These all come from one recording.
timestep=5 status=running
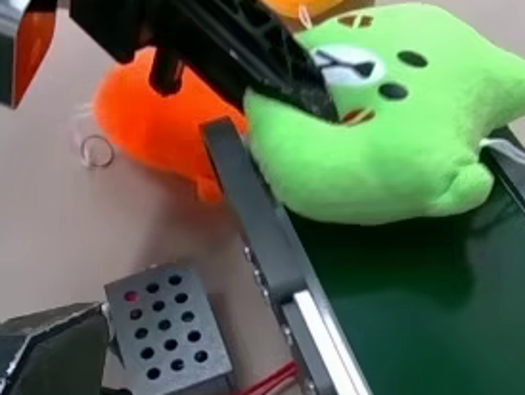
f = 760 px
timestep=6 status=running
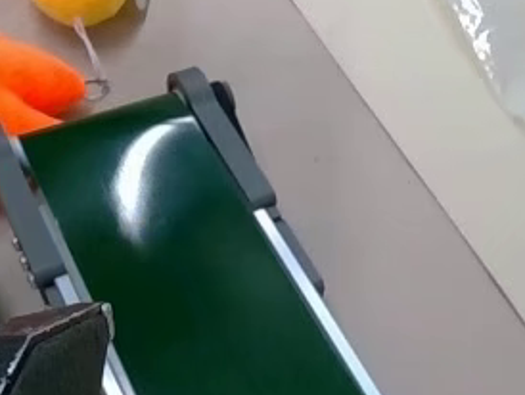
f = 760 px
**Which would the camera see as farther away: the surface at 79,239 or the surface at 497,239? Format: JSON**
{"value": "surface at 497,239"}

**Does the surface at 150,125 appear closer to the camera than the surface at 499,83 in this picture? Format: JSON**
{"value": true}

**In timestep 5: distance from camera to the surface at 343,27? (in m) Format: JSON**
{"value_m": 0.290}

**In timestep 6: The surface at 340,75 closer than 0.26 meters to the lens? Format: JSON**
{"value": false}

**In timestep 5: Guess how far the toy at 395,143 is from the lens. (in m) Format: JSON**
{"value_m": 0.250}

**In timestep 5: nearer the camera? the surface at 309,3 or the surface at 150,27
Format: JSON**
{"value": "surface at 150,27"}

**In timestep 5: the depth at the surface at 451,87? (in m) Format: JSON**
{"value_m": 0.266}

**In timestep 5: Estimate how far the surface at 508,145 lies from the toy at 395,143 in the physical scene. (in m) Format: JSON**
{"value_m": 0.066}

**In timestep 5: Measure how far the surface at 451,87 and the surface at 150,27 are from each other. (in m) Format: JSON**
{"value_m": 0.109}

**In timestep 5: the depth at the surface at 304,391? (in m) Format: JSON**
{"value_m": 0.302}

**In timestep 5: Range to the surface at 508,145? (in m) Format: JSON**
{"value_m": 0.292}

